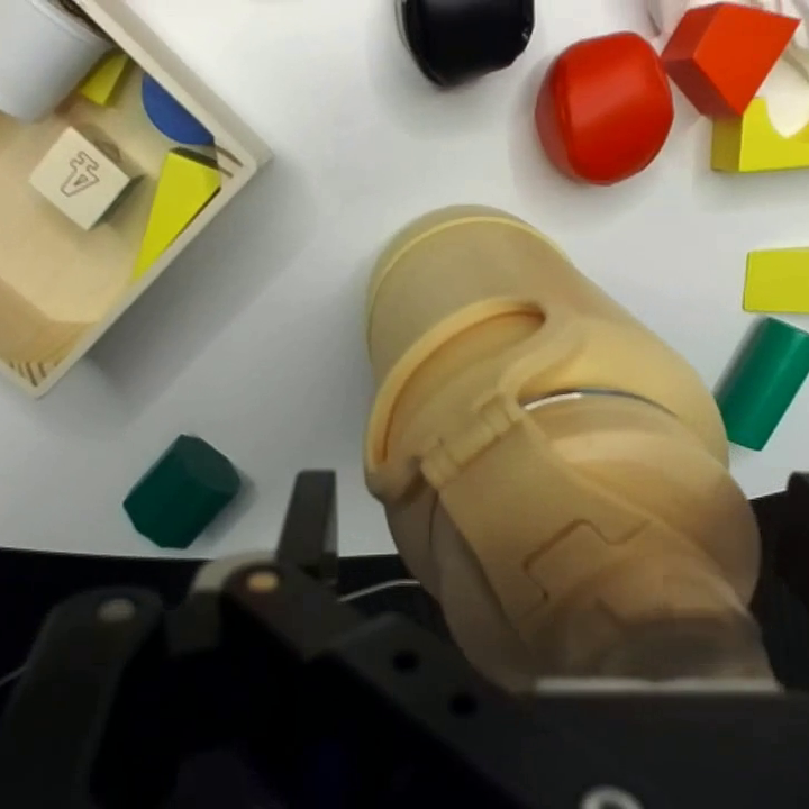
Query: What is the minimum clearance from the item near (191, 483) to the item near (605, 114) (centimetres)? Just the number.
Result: 20.3
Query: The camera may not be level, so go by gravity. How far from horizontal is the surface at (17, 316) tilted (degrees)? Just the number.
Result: 88
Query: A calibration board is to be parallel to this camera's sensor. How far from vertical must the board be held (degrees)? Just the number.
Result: 68
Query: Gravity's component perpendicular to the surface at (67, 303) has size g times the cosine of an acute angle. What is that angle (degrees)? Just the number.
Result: 2
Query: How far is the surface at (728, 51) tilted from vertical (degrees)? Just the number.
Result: 88
